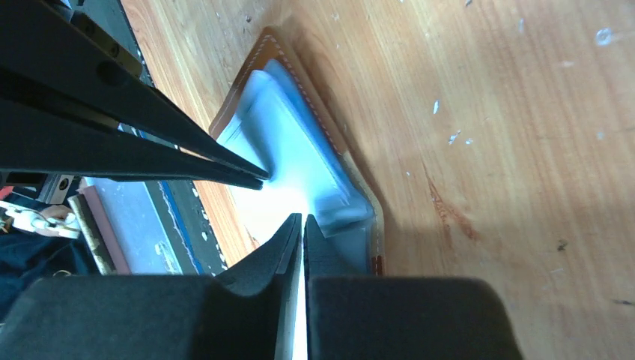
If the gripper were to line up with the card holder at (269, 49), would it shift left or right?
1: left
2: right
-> 1: left
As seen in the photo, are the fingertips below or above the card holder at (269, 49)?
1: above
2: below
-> 2: below
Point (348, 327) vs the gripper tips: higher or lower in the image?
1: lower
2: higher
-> 1: lower
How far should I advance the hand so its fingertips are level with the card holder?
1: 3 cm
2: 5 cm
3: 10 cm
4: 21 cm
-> 2: 5 cm
